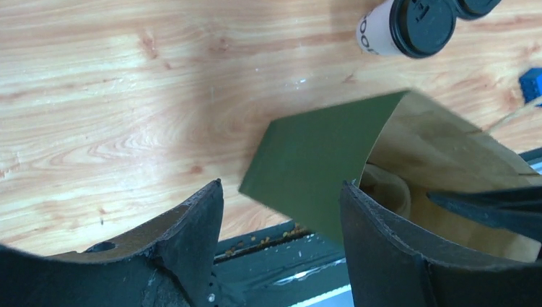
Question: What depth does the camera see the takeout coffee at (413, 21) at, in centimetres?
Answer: Looks like 35.1 cm.

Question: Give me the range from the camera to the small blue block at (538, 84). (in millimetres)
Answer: Roughly 548 mm.

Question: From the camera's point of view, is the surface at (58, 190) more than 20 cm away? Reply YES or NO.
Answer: YES

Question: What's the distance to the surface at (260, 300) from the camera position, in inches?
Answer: The depth is 19.9 in.

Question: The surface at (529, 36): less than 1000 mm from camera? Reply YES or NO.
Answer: YES

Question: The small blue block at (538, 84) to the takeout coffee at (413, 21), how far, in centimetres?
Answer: About 38.4 cm, straight-line.

